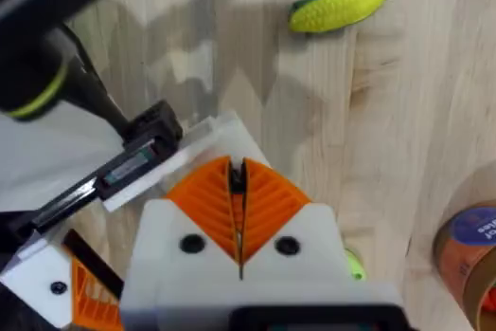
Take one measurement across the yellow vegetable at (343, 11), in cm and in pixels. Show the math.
Physical size ≈ 7.5 cm
Edges: (289, 11), (376, 11)
Apparent size = 376 − 289 = 87 px
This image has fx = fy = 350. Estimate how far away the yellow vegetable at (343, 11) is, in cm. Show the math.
Distance = focal length × physical size / apparent size = 350 × 7.5 / 87 = 30.2 cm
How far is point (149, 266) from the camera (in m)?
0.127
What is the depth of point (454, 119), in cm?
36.5
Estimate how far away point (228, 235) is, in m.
0.150
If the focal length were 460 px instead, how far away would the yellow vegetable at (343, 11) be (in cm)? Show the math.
Distance = focal length × physical size / apparent size = 460 × 7.5 / 87 = 39.7 cm
